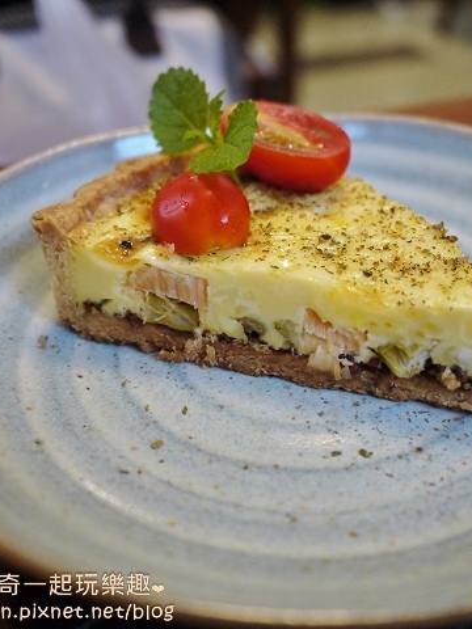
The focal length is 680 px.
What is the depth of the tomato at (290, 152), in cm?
18.1
